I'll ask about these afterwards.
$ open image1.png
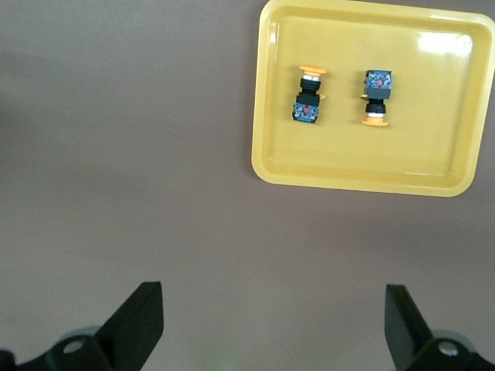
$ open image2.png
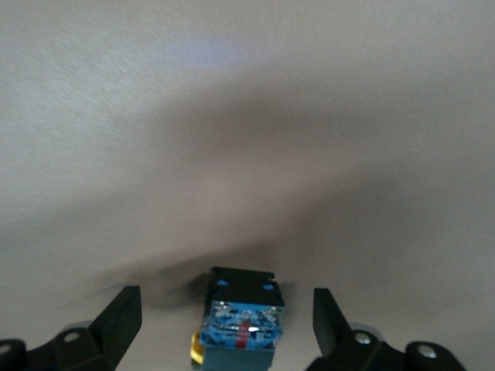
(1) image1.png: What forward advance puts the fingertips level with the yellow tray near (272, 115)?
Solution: 41.4 cm
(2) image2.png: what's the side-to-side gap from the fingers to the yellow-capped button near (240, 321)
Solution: right by 0.6 cm
